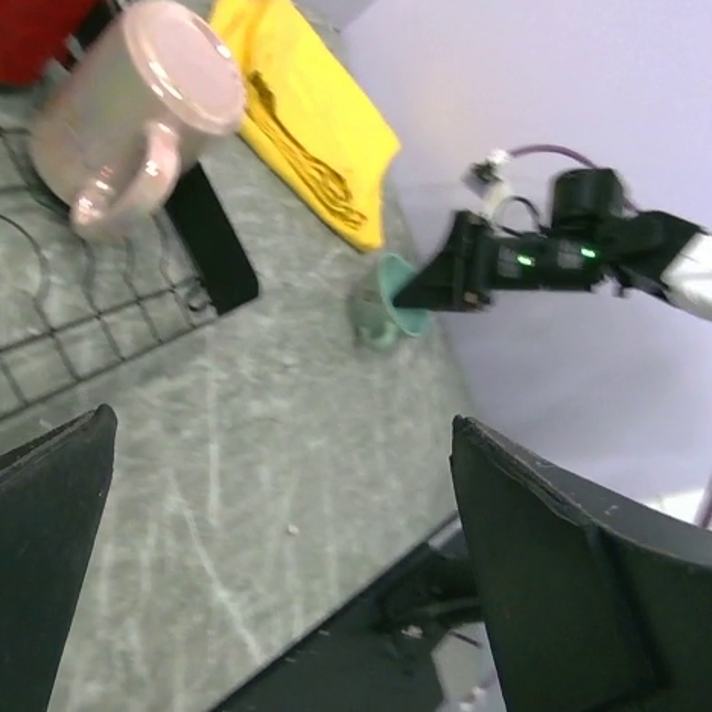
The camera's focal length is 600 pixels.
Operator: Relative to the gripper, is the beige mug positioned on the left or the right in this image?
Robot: Left.
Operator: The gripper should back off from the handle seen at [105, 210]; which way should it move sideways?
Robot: Right.
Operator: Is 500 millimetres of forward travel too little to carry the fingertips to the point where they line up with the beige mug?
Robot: Nope.
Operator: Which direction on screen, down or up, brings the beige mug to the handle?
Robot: Down.
